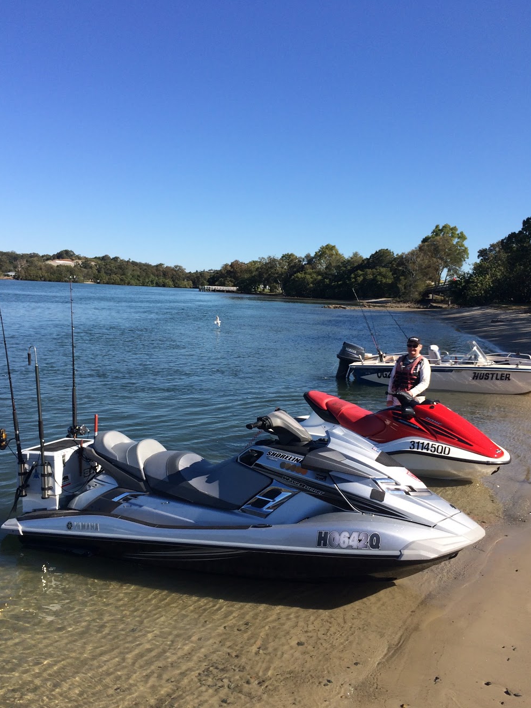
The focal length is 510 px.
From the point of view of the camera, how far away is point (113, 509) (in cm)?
476

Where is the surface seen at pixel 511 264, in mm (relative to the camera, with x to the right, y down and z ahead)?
(24265, -8769, 50144)

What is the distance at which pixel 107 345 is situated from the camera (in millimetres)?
24190

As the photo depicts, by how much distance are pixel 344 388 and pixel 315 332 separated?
22603 mm

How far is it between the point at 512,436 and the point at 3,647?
923cm

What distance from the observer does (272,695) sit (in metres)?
3.35

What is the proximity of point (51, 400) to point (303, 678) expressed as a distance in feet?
33.5

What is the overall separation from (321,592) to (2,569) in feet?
10.2

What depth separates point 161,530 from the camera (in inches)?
176

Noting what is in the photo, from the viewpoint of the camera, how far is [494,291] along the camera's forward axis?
189 feet

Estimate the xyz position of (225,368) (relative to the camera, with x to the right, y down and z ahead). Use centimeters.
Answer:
(-148, 54, 1849)

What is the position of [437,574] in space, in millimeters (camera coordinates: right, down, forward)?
(1637, 2102, 4815)

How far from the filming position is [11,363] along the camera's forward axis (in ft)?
56.7

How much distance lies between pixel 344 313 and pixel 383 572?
63026 millimetres

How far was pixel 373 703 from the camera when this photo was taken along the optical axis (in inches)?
129

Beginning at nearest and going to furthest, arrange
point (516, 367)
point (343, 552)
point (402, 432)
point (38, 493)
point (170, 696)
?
point (170, 696), point (343, 552), point (38, 493), point (402, 432), point (516, 367)

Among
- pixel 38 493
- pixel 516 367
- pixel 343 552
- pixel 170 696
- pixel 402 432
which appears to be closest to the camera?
pixel 170 696

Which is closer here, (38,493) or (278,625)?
(278,625)

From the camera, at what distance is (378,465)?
14.8ft

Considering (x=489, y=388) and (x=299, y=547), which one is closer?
(x=299, y=547)

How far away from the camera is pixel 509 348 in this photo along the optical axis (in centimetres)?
2634

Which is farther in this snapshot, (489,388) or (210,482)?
(489,388)

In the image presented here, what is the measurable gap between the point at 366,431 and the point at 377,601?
2870 mm
